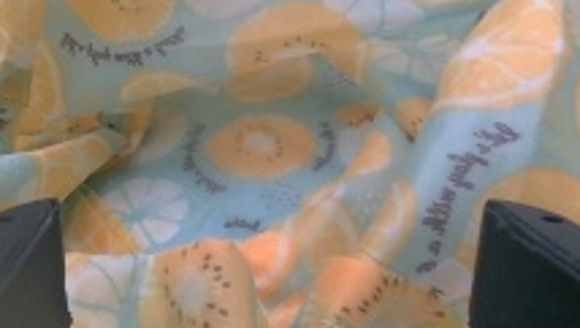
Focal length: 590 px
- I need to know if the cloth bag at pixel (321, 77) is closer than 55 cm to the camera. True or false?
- True
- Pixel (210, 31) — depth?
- About 23.2 cm
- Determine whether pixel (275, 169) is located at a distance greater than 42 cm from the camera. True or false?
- False
